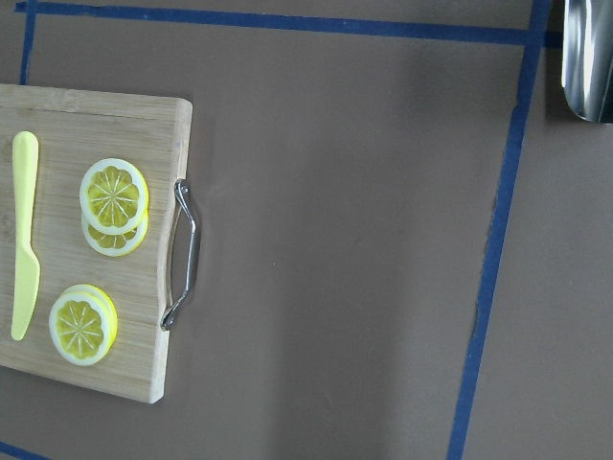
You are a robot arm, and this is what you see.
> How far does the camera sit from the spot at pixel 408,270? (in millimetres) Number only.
311
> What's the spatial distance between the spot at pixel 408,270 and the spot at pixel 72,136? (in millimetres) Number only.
281
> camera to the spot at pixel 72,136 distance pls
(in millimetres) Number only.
353
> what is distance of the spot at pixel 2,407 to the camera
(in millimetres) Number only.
399
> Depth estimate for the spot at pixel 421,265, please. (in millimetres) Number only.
308
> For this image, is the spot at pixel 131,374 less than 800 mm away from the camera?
yes
